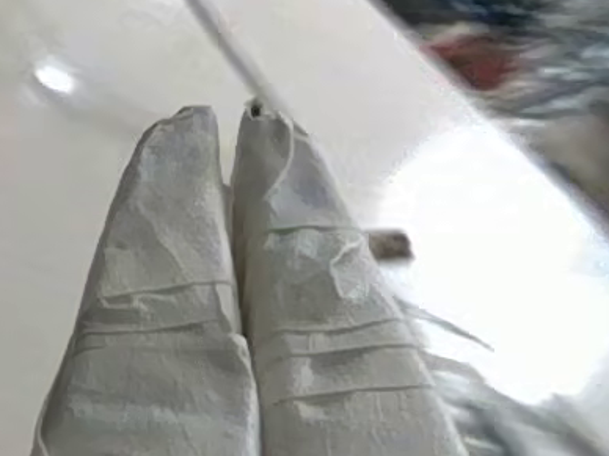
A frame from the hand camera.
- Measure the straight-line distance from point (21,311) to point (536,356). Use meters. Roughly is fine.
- Approx. 0.32 meters
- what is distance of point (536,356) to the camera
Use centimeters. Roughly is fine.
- Approx. 59 centimeters
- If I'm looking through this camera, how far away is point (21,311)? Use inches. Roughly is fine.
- Approx. 15 inches
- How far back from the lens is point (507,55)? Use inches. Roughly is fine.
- Approx. 44 inches
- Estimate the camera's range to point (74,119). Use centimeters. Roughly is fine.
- Approx. 45 centimeters
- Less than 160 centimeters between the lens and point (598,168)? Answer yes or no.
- No
